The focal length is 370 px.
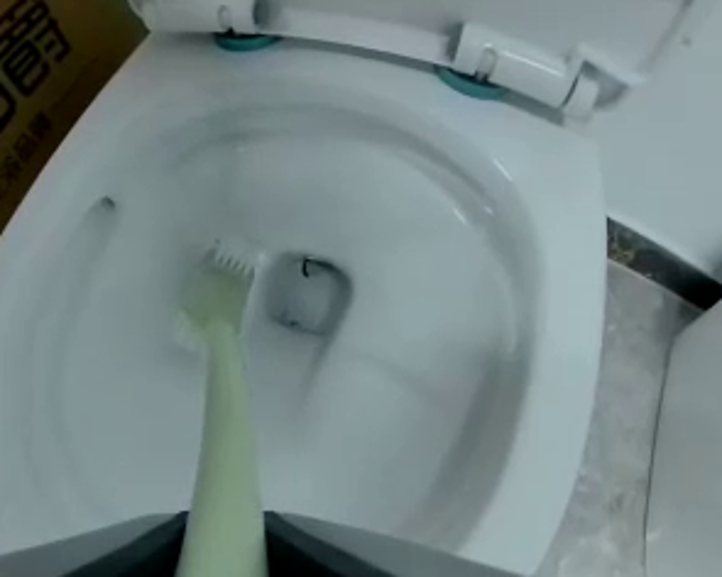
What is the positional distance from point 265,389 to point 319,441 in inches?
3.20

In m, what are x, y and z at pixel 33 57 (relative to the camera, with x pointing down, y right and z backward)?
(-0.233, -0.274, -0.227)

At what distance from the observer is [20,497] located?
0.120 metres

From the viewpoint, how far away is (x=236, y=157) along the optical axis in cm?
31.0

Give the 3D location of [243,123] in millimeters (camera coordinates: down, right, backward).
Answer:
(-136, -86, -281)

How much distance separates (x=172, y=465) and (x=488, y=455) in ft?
0.720

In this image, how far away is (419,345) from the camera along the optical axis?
1.035 feet

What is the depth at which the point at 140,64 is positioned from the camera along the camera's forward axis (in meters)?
0.244

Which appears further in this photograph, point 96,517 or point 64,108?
point 64,108

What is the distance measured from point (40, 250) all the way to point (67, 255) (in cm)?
2.5

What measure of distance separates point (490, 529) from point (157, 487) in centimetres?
21.8

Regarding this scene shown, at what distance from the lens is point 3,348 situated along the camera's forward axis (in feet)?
0.479

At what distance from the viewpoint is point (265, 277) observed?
0.400m

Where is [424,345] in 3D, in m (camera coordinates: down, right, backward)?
(0.046, 0.053, -0.313)

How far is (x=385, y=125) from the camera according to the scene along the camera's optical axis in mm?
270

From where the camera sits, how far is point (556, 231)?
22.5 centimetres

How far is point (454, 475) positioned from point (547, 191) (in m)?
0.181

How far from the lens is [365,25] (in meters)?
0.239

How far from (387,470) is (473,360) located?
0.328ft

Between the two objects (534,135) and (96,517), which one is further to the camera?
(534,135)

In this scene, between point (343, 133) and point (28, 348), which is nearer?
point (28, 348)
